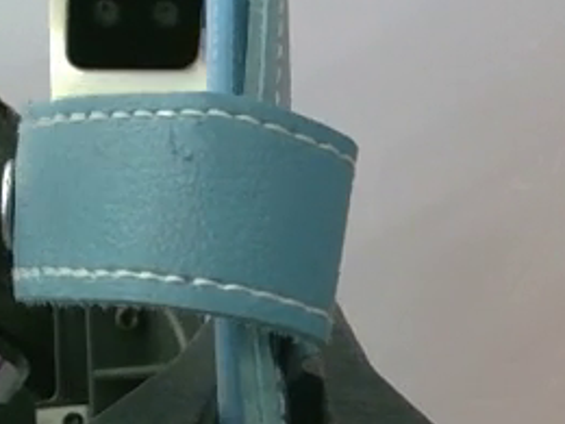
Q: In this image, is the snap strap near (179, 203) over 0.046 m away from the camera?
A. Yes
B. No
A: A.
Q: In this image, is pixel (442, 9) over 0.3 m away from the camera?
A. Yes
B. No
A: A.
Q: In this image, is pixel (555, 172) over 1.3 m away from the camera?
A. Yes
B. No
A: B.
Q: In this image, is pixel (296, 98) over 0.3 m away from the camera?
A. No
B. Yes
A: B.
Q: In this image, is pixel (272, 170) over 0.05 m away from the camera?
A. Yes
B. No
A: A.
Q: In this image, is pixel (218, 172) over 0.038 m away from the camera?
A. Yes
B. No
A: A.
